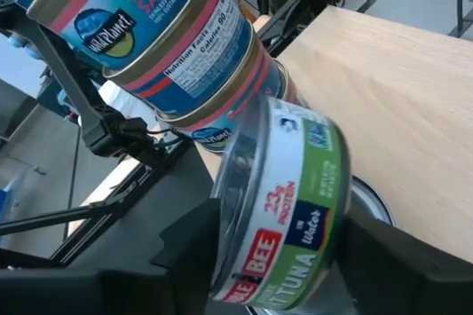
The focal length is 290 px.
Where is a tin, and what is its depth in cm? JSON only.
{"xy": [187, 66], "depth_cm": 14.0}
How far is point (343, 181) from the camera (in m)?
0.092
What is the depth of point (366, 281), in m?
0.079
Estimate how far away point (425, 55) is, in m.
0.182
